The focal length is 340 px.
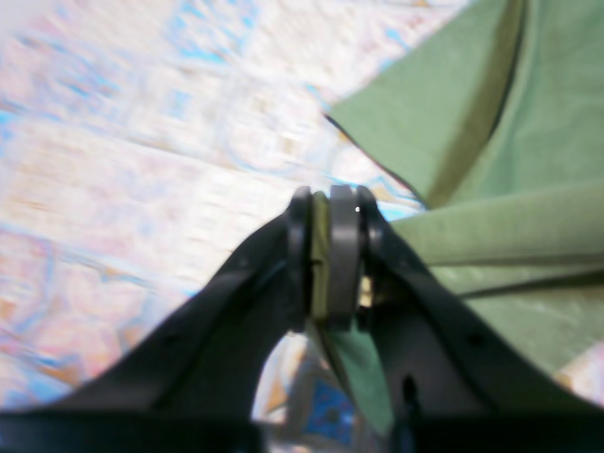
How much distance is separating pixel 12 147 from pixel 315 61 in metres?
0.287

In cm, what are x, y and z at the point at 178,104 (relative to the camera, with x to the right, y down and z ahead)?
(-10.4, -10.5, 30.5)

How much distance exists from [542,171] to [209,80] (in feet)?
0.884

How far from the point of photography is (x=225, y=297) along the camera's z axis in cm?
7.4

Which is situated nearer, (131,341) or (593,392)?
(593,392)

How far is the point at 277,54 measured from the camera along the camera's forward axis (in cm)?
30.0

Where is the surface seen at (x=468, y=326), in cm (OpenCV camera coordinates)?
(3.2, 1.9, 6.3)

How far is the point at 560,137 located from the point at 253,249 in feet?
0.731

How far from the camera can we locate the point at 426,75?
9.54 inches

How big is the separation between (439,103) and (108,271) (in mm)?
266

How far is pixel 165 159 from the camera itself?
28.8 cm

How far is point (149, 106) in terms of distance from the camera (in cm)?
31.2

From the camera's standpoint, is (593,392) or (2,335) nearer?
(593,392)

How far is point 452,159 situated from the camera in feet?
0.708

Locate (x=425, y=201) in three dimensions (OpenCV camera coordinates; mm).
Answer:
(78, -16, 209)

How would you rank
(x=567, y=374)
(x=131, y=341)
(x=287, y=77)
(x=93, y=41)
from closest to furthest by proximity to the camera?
(x=567, y=374) < (x=131, y=341) < (x=287, y=77) < (x=93, y=41)

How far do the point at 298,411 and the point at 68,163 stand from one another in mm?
277

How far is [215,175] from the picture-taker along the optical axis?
0.271 meters

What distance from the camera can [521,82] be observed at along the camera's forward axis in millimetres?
222

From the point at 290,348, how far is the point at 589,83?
266mm

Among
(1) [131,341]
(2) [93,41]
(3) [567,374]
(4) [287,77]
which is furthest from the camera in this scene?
(2) [93,41]

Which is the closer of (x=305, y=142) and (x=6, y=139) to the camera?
(x=305, y=142)

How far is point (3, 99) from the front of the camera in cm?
36.1
